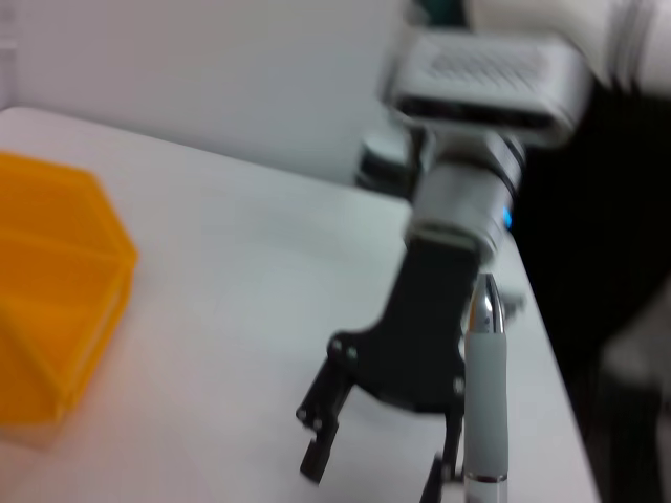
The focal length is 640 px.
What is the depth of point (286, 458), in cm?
44.7
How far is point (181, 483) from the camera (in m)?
0.41
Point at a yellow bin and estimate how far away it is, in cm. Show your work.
Position in the image: (68, 256)
Opposite edges: (68, 168), (68, 408)
Size in the image = 408 - 168 = 240 px
Physical size ≈ 15.9 cm
Distance = focal length × physical size / size in the image = 640 × 15.9 / 240 = 42.4 cm
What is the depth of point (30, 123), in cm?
69.4
